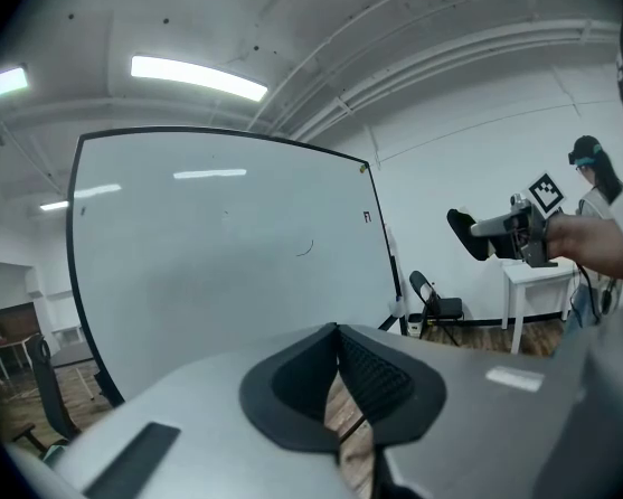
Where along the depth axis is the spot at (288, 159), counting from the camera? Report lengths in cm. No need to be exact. 58 centimetres
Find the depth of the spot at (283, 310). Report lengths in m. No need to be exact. 0.51 metres
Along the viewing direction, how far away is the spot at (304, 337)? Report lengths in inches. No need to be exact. 4 inches
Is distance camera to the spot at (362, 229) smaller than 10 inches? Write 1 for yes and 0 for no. 0
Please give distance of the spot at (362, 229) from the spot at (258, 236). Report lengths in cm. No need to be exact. 51 centimetres
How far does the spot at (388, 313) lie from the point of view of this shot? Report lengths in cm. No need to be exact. 86 centimetres
